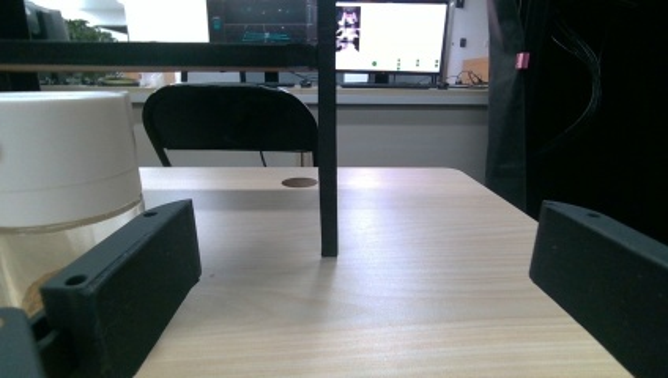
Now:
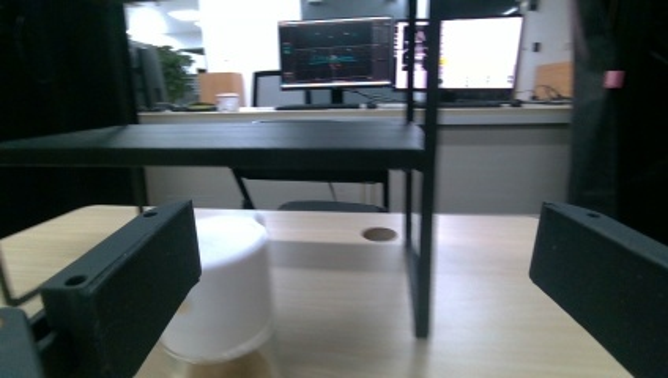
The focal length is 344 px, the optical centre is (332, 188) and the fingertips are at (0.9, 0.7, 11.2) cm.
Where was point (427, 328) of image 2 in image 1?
[336, 249]
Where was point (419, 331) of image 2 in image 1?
[325, 252]
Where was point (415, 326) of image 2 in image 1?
[324, 246]
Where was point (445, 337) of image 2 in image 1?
[353, 255]
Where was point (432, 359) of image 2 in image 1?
[335, 272]
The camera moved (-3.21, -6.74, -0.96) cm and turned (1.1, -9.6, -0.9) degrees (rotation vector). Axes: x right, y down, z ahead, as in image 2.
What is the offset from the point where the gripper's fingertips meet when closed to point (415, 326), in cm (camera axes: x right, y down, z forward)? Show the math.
Same point in image 1: (324, 246)
Lens distortion: small
Corrected for the turn = (324, 246) rotated by (-1.1, 9.6, 0.9) degrees = (381, 254)
Parallax in y = 254 - 326 = -72 px
Pixels from centre = 254 - 188 = 66 px
Depth = (focal length · move down - pixels from centre · move ahead) / parallax = (344 · (-6.74) - 66 · (-0.96)) / (-72) = (-2318.56 - (-63.36)) / (-72) = -2255.2 / (-72) = 31.3 cm
Right of the camera = (x - centre x) · depth / focal length = (415 - 332) · 31.3 / 344 = 7.6 cm
Down from the camera = (y - centre y) · depth / focal length = (326 - 188) · 31.3 / 344 = 12.6 cm
From the fingertips = (right, down, depth) - fingertips = (7.6, 12.6, 31.3) - (0.9, 0.7, 11.2) = (6.7, 11.9, 20.1) cm
Between the fingers? no
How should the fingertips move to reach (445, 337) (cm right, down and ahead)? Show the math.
Same point in image 1: (353, 255)
Lens distortion: small
Corrected for the turn = (353, 255) rotated by (-1.1, 9.6, 0.9) degrees = (411, 264)
Parallax in y = 264 - 337 = -73 px
Pixels from centre = 264 - 188 = 76 px
Depth = (focal length · move down - pixels from centre · move ahead) / parallax = (344 · (-6.74) - 76 · (-0.96)) / (-73) = (-2318.56 - (-72.96)) / (-73) = -2245.6 / (-73) = 30.8 cm
Right of the camera ≈ 10.1 cm
Down from the camera ≈ 13.5 cm
From the fingertips = (right, down, depth) - fingertips = (10.1, 13.5, 30.8) - (0.9, 0.7, 11.2) = (9.2, 12.8, 19.6) cm
Between the fingers? no
